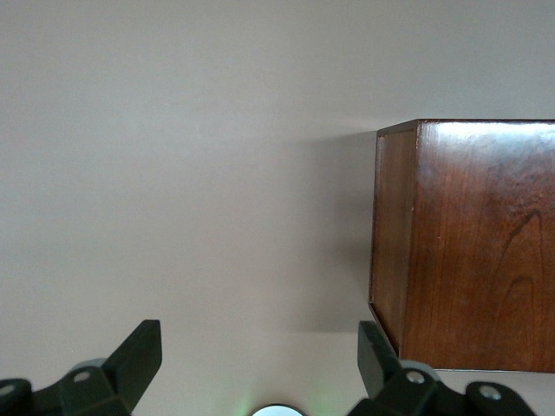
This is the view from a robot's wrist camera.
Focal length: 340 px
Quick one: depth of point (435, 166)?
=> 16.7 in
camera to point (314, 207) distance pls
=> 25.8 in
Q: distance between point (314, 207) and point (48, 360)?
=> 26.3 in
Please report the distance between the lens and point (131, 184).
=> 26.0 in
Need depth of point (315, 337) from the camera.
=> 27.5 in
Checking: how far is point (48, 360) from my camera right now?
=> 28.8 in
